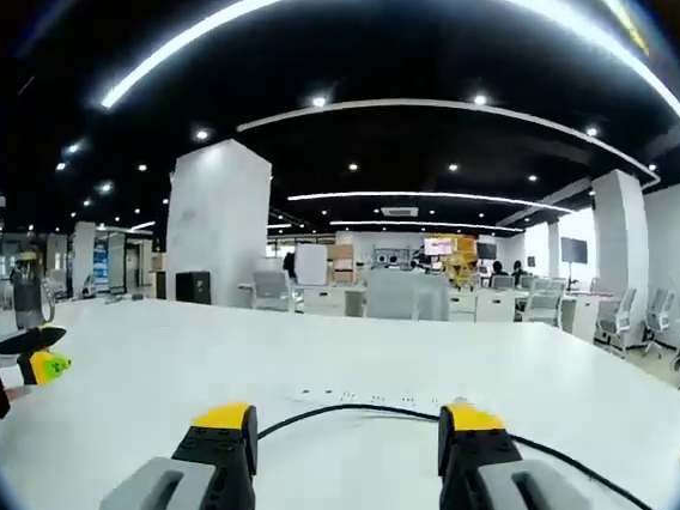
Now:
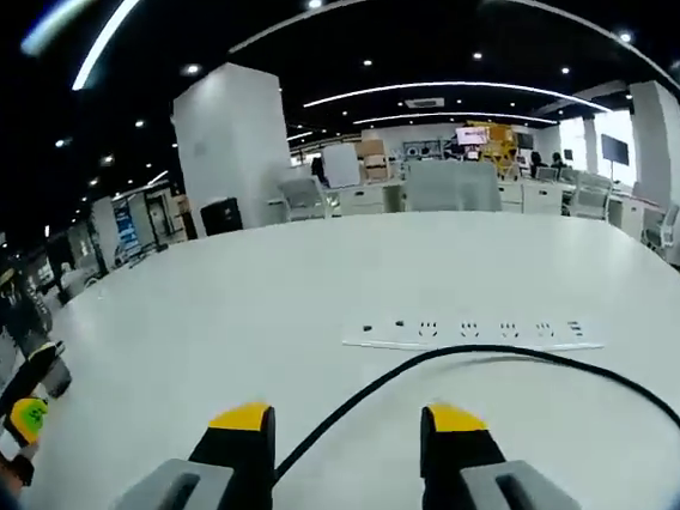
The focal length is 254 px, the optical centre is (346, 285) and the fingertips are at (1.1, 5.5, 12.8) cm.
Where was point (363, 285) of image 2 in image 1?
[308, 365]
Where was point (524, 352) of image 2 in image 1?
[433, 418]
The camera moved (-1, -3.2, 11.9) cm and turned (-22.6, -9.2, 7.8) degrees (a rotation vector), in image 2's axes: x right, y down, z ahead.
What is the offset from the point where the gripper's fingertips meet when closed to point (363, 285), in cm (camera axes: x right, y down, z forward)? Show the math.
Same point in image 1: (308, 365)
Lens distortion: too large to triangulate
Estimated depth ≈ 35.3 cm
Right of the camera = (x − centre x) × depth ÷ focal length = (363 − 346) × 35.3 ÷ 254 = 2.4 cm
Down from the camera = (y − centre y) × depth ÷ focal length = (285 − 285) × 35.3 ÷ 254 = 0.0 cm
From the fingertips = (right, down, depth) − fingertips = (2.4, 0.0, 35.3) − (1.1, 5.5, 12.8) = (1.3, -5.5, 22.5) cm
Would the fingertips close on that exact spot? no
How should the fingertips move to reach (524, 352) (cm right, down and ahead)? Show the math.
Same point in image 1: (433, 418)
Lens distortion: too large to triangulate
Estimated depth ≈ 17.1 cm
Right of the camera ≈ 15.2 cm
Down from the camera ≈ 5.7 cm
From the fingertips = (right, down, depth) − fingertips = (15.2, 5.7, 17.1) − (1.1, 5.5, 12.8) = (14.1, 0.2, 4.3) cm
Would the fingertips close on that exact spot? no
